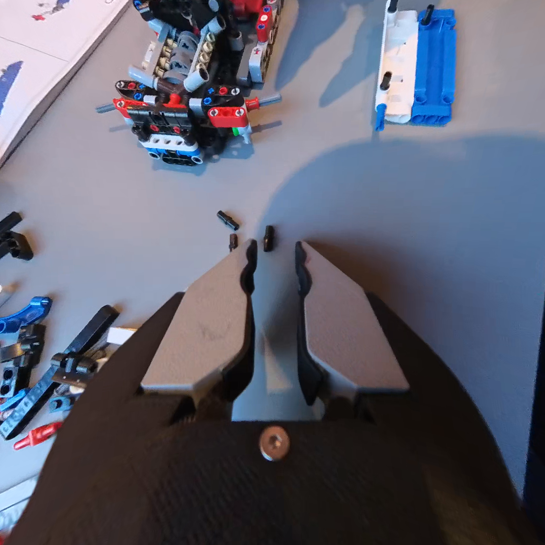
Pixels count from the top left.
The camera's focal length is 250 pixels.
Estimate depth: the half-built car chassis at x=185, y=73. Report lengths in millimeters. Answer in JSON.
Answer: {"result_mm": 155}
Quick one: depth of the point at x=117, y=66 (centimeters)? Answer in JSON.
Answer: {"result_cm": 21}
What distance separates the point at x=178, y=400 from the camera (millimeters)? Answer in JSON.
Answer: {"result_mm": 62}
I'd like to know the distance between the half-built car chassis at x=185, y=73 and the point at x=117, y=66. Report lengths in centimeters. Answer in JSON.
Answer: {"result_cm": 10}
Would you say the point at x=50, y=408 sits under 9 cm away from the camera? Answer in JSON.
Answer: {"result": false}
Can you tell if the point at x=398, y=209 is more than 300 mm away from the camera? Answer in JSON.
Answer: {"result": false}
